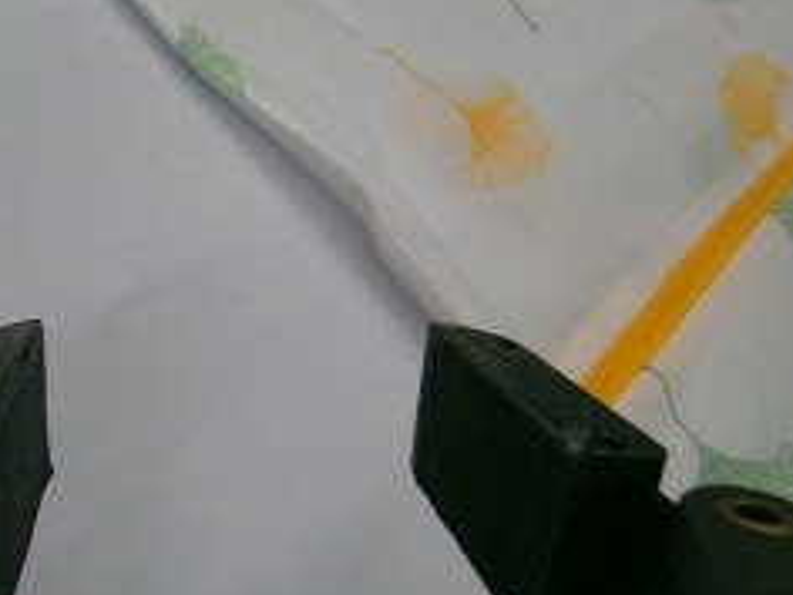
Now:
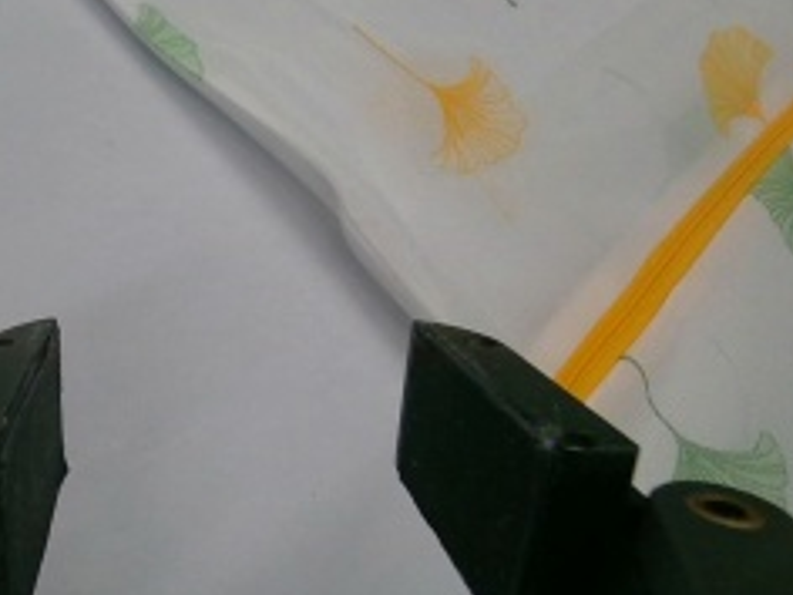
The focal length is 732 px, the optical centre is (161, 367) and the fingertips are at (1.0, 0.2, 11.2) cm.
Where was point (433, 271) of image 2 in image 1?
[463, 281]
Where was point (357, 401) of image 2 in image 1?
[381, 406]
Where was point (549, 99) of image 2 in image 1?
[572, 119]
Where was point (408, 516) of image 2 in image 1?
[424, 519]
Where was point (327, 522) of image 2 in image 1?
[343, 525]
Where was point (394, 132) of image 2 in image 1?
[424, 149]
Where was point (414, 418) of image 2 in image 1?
[431, 420]
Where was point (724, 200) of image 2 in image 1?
[743, 218]
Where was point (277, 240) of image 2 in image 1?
[309, 249]
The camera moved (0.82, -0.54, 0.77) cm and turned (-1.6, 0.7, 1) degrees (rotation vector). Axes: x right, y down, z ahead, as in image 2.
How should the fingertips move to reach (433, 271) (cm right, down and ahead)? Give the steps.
Same point in image 1: (463, 281)
Lens distortion: small
Corrected for the turn = (463, 281) rotated by (1.6, -0.7, -1) degrees = (452, 255)
Disparity in x = 452 - 433 = 19 px
Pixels from centre = 452 - 161 = 291 px
Depth = (focal length * move right - pixels from centre * move ahead) / disparity = (732 * 0.82 - 291 * 0.77) / 19 = (600.24 - 224.07) / 19 = 376.17 / 19 = 19.8 cm
Right of the camera = (x - centre x) * depth / focal length = (433 - 161) * 19.8 / 732 = 7.4 cm
Down from the camera = (y - centre y) * depth / focal length = (271 - 367) * 19.8 / 732 = -2.6 cm
From the fingertips = (right, down, depth) - fingertips = (7.4, -2.6, 19.8) - (1.0, 0.2, 11.2) = (6.4, -2.8, 8.6) cm
If I closed now, would that point be between the fingertips? no
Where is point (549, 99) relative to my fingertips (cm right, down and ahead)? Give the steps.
Same point in image 1: (572, 119)
Lens distortion: small, but the parallax is too slight for a reliable depth
Depth ≈ 24.3 cm
Right of the camera ≈ 13.0 cm
Down from the camera ≈ -9.0 cm
From the fingertips = (right, down, depth) - fingertips = (13.0, -9.0, 24.3) - (1.0, 0.2, 11.2) = (12.0, -9.2, 13.1) cm
If I closed now, would that point be between the fingertips? no
